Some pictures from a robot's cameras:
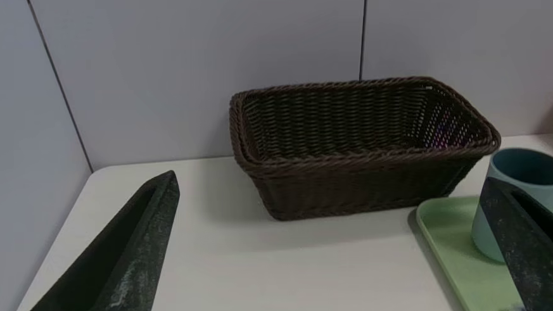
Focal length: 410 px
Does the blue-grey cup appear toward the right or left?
Right

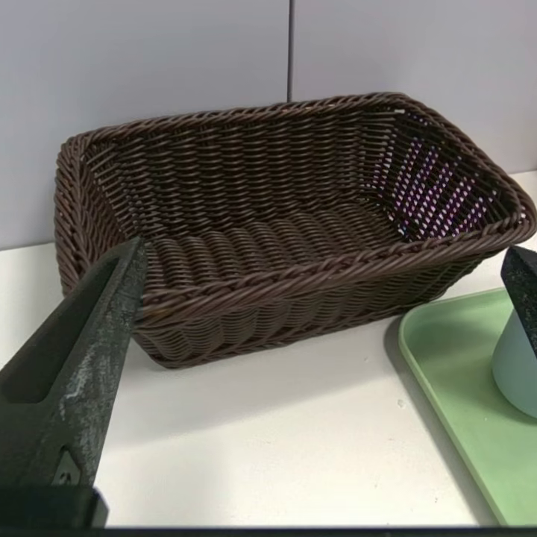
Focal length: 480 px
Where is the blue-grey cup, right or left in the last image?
Right

